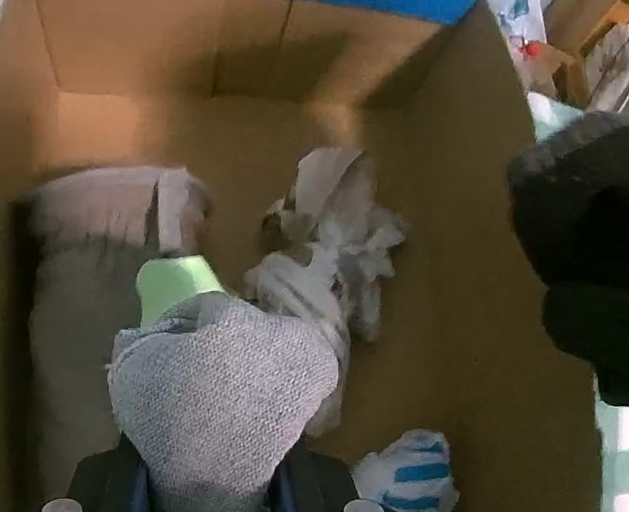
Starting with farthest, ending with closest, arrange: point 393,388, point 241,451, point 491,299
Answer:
1. point 393,388
2. point 491,299
3. point 241,451

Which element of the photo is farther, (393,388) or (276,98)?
(276,98)

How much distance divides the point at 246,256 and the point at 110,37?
0.136 meters

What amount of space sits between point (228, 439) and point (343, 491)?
0.023m

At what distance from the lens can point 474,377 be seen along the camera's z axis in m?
0.246

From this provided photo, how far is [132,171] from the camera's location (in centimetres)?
19.6

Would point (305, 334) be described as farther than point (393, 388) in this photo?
No

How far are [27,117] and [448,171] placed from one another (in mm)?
215

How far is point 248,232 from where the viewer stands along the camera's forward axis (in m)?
0.275

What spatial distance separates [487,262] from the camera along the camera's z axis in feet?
0.801

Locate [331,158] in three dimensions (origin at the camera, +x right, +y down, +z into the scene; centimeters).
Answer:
(0.9, -4.9, 26.3)

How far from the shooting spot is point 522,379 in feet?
0.693

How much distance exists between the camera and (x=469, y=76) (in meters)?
0.254

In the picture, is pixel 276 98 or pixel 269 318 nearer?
pixel 269 318

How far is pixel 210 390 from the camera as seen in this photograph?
0.089 m

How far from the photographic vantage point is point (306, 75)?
0.284 metres

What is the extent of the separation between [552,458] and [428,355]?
10.1cm

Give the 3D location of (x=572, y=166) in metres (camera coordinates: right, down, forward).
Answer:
(0.049, -0.017, 0.089)

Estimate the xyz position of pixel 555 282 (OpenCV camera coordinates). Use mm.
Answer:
(56, 6, 112)

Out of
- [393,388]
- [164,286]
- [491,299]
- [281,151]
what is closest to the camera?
[164,286]

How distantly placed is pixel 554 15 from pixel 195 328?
1529 mm

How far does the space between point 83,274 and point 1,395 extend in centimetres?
6.1

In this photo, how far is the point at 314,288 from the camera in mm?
233
